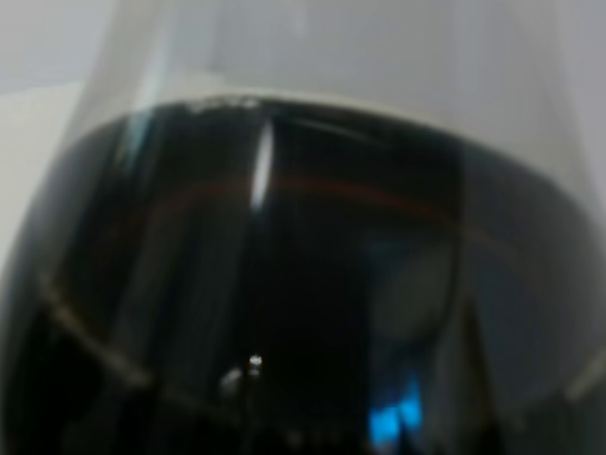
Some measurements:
Find which of the point at x=596, y=66 and the point at x=6, y=29 lies farther from the camera. Answer in a sentence. Answer: Between the point at x=596, y=66 and the point at x=6, y=29, the object deeper in the scene is the point at x=6, y=29.
camera to the point at x=20, y=74 distance pls
Answer in a sentence. Answer: The camera sees the point at x=20, y=74 at a depth of 564 millimetres.
Now determine: the point at x=31, y=176 or the point at x=587, y=1, which is farther from the camera? Answer in a sentence. Answer: In this photo, of the point at x=31, y=176 and the point at x=587, y=1, the more distant one is the point at x=31, y=176.
How far from the camera would you say the point at x=73, y=6 is? Answer in a sentence. Answer: The point at x=73, y=6 appears at a camera distance of 558 millimetres.
Range to the point at x=584, y=31? Answer in a sentence. Answer: Measured from the camera, the point at x=584, y=31 is 333 millimetres away.
Please determine how far apart the point at x=584, y=31 and the point at x=73, y=6 are. Answer in a sentence. Answer: Measured in 3D, the distance from the point at x=584, y=31 to the point at x=73, y=6 is 377 millimetres.
Next, the distance between the point at x=20, y=74 and the point at x=31, y=176. Answer in a sentence. Answer: The straight-line distance between the point at x=20, y=74 and the point at x=31, y=176 is 117 millimetres.
Determine the distance from the point at x=587, y=1 to the point at x=596, y=66. Answer in a sentence. Answer: The distance of the point at x=587, y=1 from the point at x=596, y=66 is about 27 millimetres.
